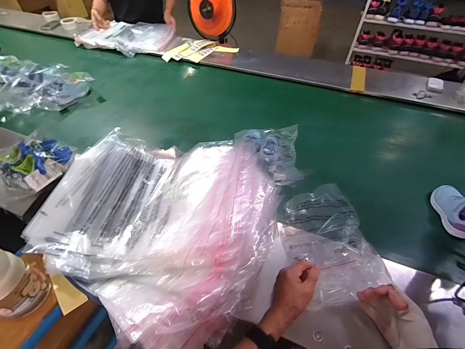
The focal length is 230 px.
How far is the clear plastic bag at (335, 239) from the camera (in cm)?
53.7
